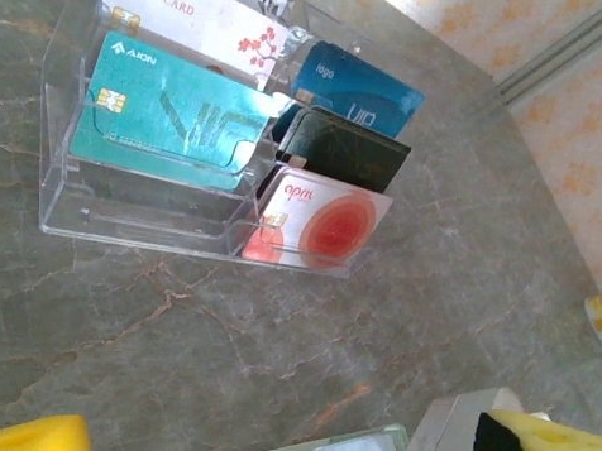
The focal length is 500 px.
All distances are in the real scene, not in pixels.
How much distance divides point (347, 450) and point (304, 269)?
0.353 ft

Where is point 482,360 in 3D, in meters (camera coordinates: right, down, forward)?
(0.145, 0.109, 0.400)

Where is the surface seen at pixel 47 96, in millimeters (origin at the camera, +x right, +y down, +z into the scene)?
(-122, -62, 234)

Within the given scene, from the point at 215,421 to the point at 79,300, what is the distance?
3.21 inches

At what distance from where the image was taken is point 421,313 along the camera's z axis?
37.5 cm

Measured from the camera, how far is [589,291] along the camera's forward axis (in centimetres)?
66.3

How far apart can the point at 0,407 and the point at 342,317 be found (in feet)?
0.647

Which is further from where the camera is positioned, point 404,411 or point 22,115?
point 404,411

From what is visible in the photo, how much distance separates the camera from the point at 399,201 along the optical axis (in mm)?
436

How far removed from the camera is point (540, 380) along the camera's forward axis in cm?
44.9

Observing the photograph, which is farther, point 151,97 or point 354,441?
point 354,441

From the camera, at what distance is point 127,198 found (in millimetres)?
241

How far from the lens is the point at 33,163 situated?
223mm

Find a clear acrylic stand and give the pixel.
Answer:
(66,191)

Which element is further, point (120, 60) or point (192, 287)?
point (192, 287)

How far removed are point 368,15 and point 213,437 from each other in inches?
21.32

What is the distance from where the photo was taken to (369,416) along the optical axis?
11.27 inches

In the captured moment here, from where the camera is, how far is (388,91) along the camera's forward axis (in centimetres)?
29.3
